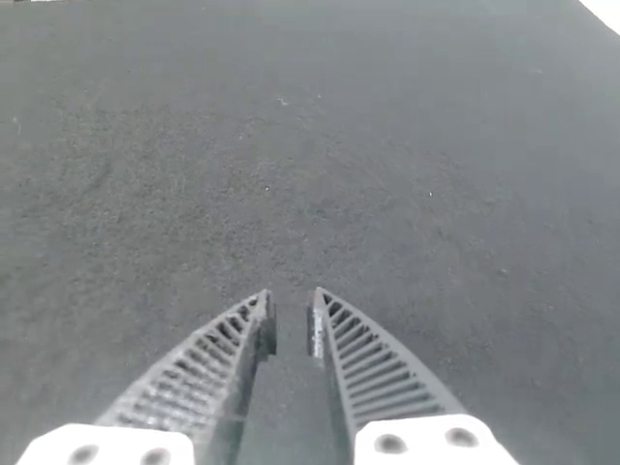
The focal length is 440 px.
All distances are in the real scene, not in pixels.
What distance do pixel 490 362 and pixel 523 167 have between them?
12.9 cm

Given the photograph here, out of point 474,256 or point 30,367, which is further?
point 474,256

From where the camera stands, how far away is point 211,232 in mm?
221

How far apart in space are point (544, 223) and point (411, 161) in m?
0.079

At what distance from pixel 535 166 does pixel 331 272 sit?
5.84 inches

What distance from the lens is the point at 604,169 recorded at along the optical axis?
0.270 metres

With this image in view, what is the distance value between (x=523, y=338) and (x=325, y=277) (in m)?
0.094

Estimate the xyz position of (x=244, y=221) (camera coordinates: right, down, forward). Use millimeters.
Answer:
(-31, -2, 227)

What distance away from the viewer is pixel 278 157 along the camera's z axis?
25.3 centimetres

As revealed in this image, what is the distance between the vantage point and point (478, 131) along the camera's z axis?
279 millimetres

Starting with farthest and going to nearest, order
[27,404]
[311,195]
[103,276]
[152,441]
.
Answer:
[311,195], [103,276], [27,404], [152,441]

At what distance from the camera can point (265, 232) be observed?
0.224m

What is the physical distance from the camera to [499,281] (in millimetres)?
217

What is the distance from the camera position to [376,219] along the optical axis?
0.234 meters

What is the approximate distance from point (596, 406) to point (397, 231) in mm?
114

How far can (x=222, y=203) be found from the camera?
0.231 meters

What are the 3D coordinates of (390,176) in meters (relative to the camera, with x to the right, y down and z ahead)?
(0.049, -0.028, 0.252)

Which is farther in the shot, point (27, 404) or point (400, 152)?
point (400, 152)

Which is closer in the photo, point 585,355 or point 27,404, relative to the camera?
point 27,404

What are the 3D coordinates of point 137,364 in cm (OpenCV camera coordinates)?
(-6.8, 5.6, 17.8)

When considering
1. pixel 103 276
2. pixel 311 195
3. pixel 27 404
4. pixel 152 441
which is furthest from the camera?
pixel 311 195

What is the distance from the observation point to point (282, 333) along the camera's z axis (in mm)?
192

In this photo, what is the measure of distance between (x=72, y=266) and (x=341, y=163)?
148 millimetres
